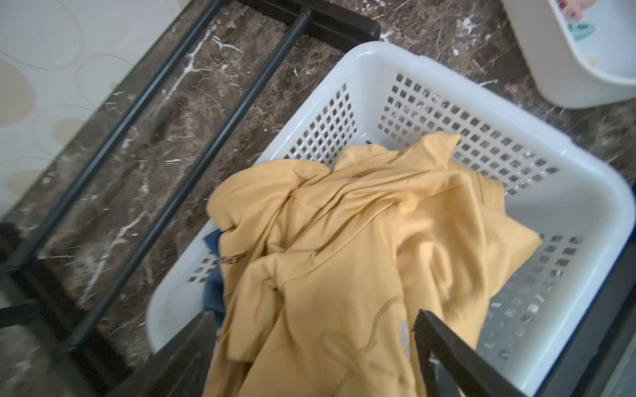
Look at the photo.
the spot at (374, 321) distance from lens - 0.131 metres
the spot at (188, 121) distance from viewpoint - 0.368 metres
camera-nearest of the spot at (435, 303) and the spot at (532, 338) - the spot at (435, 303)
